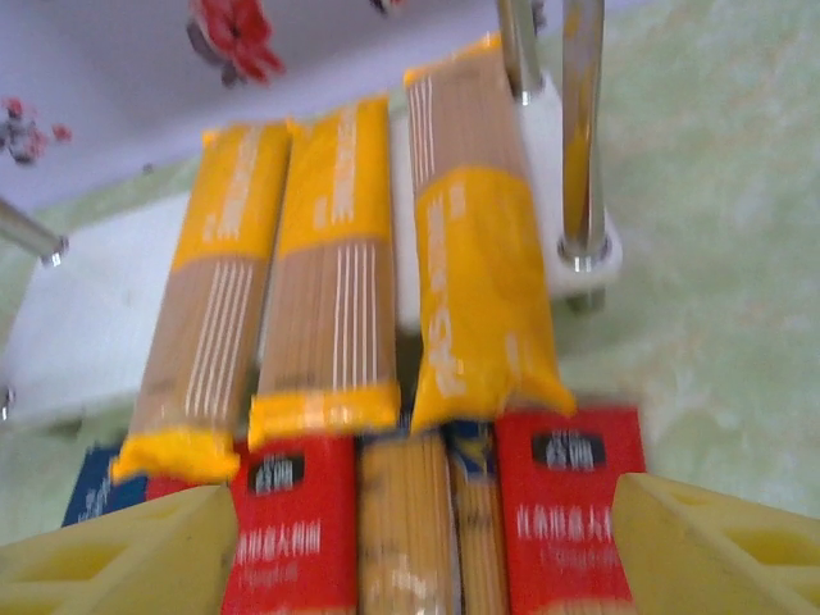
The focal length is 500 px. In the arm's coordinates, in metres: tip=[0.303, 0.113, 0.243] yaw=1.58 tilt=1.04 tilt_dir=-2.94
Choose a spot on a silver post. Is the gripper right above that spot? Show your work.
Silver post: at (516, 48)
Going straight down, the gripper lands at: (548, 581)
Error right in the picture: about 0.040 m, ignoring height (the point only appears left of the landing spot because of the viewpoint)
Error up in the picture: about 0.325 m
Picture right, in the arm's axes = (cos(yaw), sin(yaw)) = (cos(1.58), sin(1.58)) = (-0.009, 1.000)
Picture up, in the arm's axes = (-sin(yaw), cos(yaw)) = (-1.000, -0.009)
Move = error right * picture right + error up * picture up = 0.040 * (-0.009, 1.000) + 0.325 * (-1.000, -0.009) = (-0.325, 0.037) m
Goal = tip + move = (0.303, 0.113) + (-0.325, 0.037) = (-0.022, 0.150) m
Length of the move = sqrt((-0.325)^2 + 0.037^2) = 0.327 m
Lined up (within 0.02 m)? 0.327 >= 0.02, so no
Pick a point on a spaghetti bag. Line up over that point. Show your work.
Spaghetti bag: at (203, 349)
Going straight down, the gripper lands at: (548, 581)
Error right in the picture: about -0.190 m
Error up in the picture: about 0.136 m
Picture right, in the arm's axes = (cos(yaw), sin(yaw)) = (cos(1.58), sin(1.58)) = (-0.009, 1.000)
Picture up, in the arm's axes = (-sin(yaw), cos(yaw)) = (-1.000, -0.009)
Move = error right * picture right + error up * picture up = -0.190 * (-0.009, 1.000) + 0.136 * (-1.000, -0.009) = (-0.134, -0.191) m
Goal = tip + move = (0.303, 0.113) + (-0.134, -0.191) = (0.169, -0.078) m
Length of the move = sqrt((-0.134)^2 + (-0.191)^2) = 0.233 m
Lined up before moving (within 0.02 m)? 0.233 >= 0.02, so no
